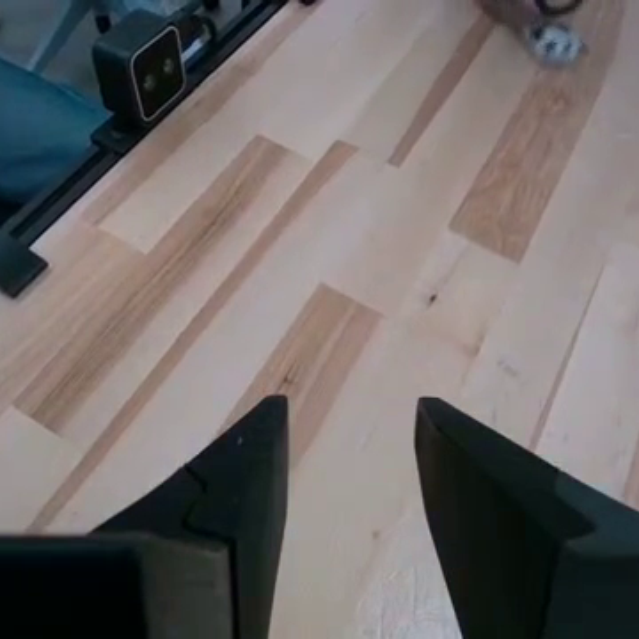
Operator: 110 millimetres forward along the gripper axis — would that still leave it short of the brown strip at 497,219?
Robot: yes
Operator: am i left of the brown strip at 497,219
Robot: yes
